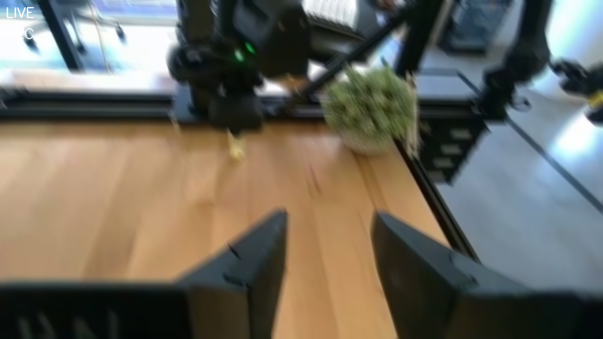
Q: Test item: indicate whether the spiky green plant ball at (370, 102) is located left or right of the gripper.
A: right
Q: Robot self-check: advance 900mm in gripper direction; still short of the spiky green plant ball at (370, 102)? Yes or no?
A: no
